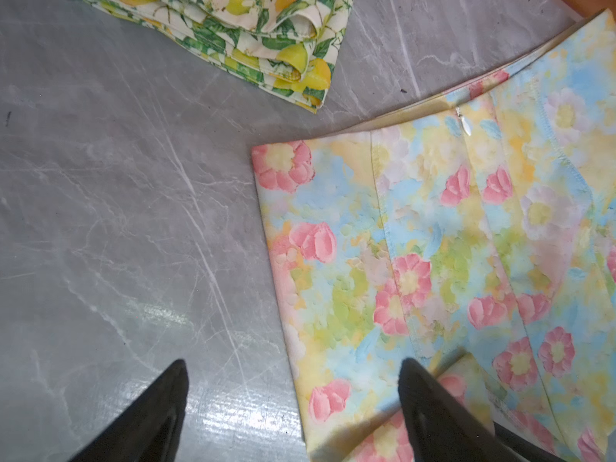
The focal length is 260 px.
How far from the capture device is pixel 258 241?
188 mm

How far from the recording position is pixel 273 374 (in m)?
0.194

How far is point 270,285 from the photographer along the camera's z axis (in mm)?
193

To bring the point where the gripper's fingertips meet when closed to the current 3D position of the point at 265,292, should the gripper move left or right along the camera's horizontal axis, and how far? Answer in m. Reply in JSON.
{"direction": "left", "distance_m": 0.027}

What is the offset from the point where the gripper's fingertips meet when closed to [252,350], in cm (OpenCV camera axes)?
(-3.5, 3.2, 9.4)

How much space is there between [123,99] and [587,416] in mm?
491

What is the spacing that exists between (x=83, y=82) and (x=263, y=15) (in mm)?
120

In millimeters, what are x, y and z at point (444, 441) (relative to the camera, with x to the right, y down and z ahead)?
(37, 53, 73)

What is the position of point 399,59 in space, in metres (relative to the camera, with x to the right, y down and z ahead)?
(0.076, -0.133, 0.217)

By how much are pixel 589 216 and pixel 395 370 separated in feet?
0.855

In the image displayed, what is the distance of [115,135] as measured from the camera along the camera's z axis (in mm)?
159

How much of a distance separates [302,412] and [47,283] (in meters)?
0.188

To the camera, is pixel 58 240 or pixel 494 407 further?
pixel 494 407

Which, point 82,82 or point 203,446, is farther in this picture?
point 203,446

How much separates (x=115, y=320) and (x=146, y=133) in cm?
11.6

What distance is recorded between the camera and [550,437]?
0.259 m

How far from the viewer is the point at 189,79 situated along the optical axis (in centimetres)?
17.1

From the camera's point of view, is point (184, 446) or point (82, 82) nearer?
point (82, 82)

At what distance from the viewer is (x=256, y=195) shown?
0.188 metres

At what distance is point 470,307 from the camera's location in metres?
0.242

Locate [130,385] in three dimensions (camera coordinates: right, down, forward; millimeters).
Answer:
(-117, 95, 165)

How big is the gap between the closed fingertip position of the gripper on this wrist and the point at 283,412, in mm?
130

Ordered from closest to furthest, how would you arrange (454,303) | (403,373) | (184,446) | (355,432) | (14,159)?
1. (403,373)
2. (14,159)
3. (184,446)
4. (355,432)
5. (454,303)

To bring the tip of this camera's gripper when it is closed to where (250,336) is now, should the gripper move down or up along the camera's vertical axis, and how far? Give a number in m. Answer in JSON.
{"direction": "down", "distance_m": 0.022}

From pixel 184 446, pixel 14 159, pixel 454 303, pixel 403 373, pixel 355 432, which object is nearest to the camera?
pixel 403 373

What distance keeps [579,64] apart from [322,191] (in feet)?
1.009

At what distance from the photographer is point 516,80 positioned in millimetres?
252
